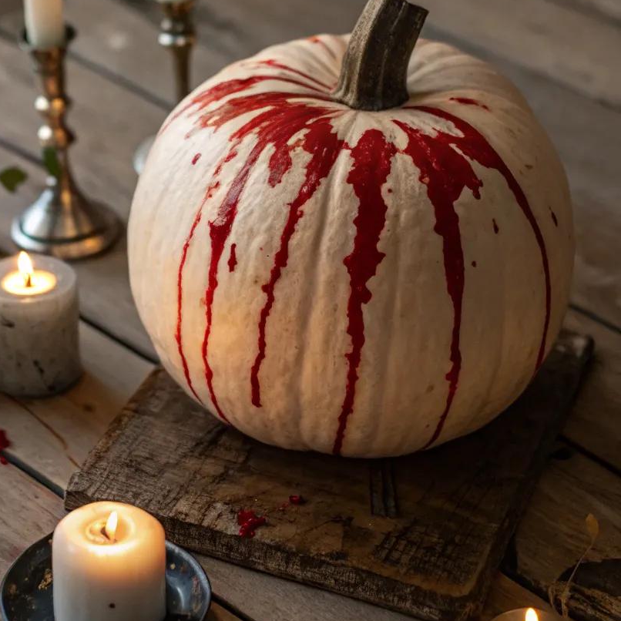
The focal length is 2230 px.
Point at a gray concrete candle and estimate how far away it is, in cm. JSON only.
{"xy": [28, 325], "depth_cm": 126.5}
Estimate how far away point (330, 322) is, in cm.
114.5
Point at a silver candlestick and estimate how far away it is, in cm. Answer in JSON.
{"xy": [61, 194], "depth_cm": 142.3}
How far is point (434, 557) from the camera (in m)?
1.149
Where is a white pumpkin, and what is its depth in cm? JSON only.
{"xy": [351, 243], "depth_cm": 113.9}
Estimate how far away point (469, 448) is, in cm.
122.8
